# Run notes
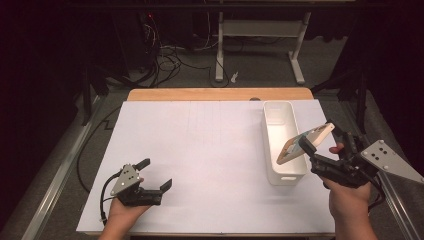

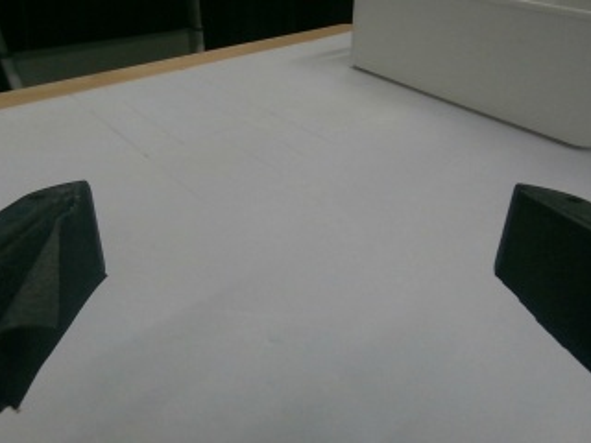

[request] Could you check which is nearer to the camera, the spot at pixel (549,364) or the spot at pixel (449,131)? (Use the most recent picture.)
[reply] spot at pixel (549,364)
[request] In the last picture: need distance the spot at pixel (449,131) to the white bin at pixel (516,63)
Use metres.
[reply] 0.072
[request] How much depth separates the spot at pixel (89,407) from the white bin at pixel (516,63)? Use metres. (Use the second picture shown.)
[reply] 0.183
